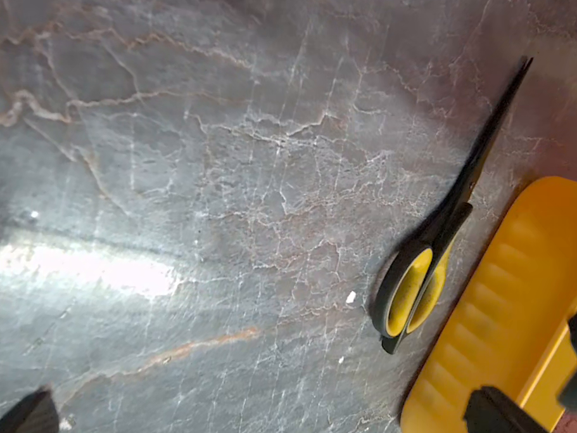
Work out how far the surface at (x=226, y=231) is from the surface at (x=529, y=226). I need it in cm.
approximately 23 centimetres
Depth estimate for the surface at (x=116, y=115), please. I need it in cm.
approximately 12 centimetres
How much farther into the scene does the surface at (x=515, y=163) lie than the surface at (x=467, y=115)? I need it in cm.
approximately 6 centimetres
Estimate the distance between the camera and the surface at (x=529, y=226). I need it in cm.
approximately 30 centimetres
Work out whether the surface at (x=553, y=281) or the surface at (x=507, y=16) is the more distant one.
the surface at (x=553, y=281)
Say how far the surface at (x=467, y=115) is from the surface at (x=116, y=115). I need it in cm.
approximately 19 centimetres
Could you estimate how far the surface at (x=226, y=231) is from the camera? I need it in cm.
approximately 16 centimetres
